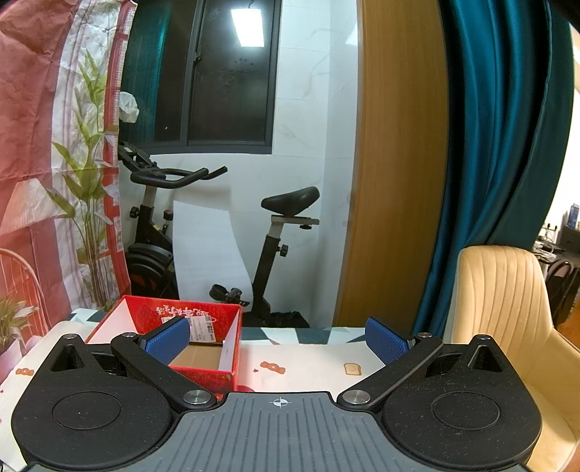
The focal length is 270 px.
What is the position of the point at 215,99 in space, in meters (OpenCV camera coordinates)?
(-0.351, -0.892, 1.356)

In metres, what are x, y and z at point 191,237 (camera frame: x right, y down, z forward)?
(-0.380, -0.076, 1.178)

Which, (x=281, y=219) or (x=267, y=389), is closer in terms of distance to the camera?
(x=267, y=389)

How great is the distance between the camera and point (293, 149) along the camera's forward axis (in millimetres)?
1315

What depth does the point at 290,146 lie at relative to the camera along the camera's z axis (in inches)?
51.50

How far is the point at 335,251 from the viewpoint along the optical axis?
3.434 ft

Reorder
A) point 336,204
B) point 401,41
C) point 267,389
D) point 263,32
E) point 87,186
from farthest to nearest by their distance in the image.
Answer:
point 263,32, point 336,204, point 87,186, point 401,41, point 267,389

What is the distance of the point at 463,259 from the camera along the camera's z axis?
531mm

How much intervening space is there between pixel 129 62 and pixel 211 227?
1338 millimetres

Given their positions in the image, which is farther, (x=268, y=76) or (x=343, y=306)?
(x=268, y=76)

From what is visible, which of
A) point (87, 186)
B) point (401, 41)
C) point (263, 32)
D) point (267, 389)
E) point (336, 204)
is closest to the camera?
point (267, 389)

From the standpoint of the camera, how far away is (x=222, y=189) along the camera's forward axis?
4.496 ft

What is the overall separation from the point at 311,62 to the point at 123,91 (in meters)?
1.19

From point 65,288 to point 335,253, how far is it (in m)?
1.00

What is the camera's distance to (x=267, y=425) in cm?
4.9

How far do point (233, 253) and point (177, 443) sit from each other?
125.6 cm

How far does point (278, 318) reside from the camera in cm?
150.0

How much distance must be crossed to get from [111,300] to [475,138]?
4.728ft

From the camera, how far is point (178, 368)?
0.41 m

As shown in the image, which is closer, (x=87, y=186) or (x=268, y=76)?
(x=87, y=186)

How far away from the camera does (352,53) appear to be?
74.1cm

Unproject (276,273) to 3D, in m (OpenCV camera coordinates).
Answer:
(0.002, 0.108, 1.522)

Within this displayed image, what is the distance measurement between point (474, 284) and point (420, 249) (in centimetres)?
35.1
